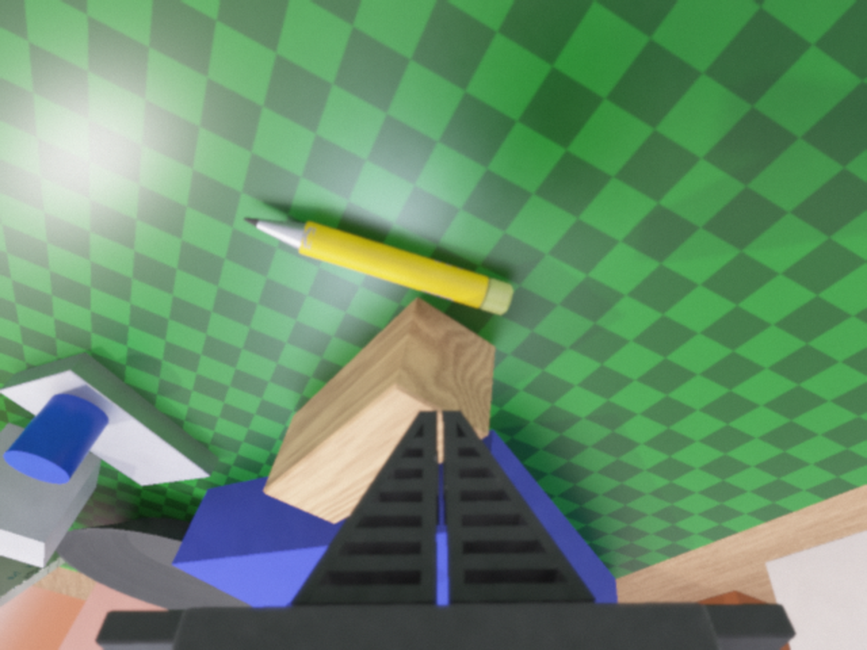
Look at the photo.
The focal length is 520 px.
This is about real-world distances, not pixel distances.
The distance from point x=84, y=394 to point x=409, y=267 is 7.1 in.
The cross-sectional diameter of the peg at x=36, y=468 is 1.1 in.
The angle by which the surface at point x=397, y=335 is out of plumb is 0 deg.
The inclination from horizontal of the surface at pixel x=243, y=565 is 0 deg.
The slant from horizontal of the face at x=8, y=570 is 45 deg.
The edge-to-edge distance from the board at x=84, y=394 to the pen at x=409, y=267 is 5.1 in.
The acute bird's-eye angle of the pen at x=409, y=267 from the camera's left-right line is 16 deg.
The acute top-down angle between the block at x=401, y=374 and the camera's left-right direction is 54 deg.
